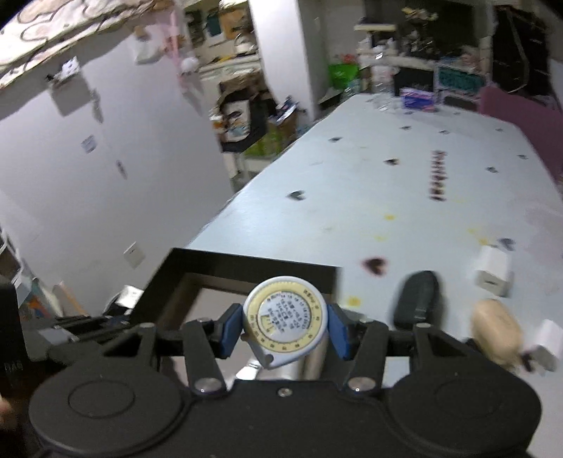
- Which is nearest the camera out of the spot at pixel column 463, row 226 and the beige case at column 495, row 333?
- The beige case at column 495, row 333
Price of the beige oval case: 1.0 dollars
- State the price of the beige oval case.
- 1.0 dollars
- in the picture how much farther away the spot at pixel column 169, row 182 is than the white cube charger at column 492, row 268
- Roughly 88.5 cm
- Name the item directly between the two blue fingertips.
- A round white disc with a yellow ring
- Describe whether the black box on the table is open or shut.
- The black box is open at the top.
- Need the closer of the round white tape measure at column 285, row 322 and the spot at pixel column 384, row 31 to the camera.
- The round white tape measure at column 285, row 322
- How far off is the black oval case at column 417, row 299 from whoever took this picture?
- Roughly 23.3 cm
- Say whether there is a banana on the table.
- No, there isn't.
